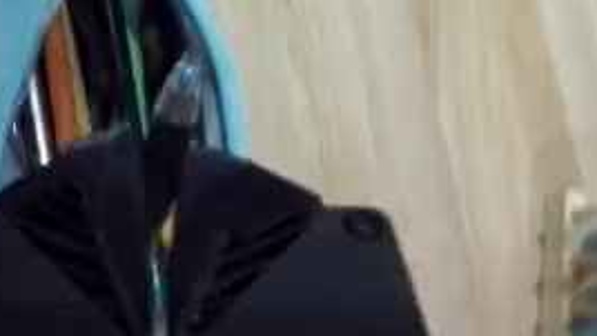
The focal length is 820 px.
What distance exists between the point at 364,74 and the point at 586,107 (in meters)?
0.154

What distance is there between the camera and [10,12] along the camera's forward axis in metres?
0.304

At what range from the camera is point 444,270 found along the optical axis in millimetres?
458

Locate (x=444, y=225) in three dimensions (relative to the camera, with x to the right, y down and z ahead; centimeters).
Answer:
(7.6, 3.0, 46.3)

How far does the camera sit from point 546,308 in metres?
0.479

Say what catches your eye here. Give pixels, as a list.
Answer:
- thin pen (179, 96)

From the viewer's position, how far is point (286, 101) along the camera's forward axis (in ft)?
1.396

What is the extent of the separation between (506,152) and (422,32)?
0.275 feet

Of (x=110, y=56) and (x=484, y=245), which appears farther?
(x=484, y=245)

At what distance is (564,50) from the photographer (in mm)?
523

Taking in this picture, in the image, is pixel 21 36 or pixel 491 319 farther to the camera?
pixel 491 319

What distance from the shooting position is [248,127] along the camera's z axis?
0.416m

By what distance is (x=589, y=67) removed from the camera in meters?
0.530

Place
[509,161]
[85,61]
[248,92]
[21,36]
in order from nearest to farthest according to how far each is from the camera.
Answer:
[21,36] < [85,61] < [248,92] < [509,161]

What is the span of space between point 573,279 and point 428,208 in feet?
0.279

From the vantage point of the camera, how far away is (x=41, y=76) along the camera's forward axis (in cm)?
33.0

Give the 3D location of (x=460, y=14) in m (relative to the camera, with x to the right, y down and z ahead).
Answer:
(0.091, -0.090, 0.489)
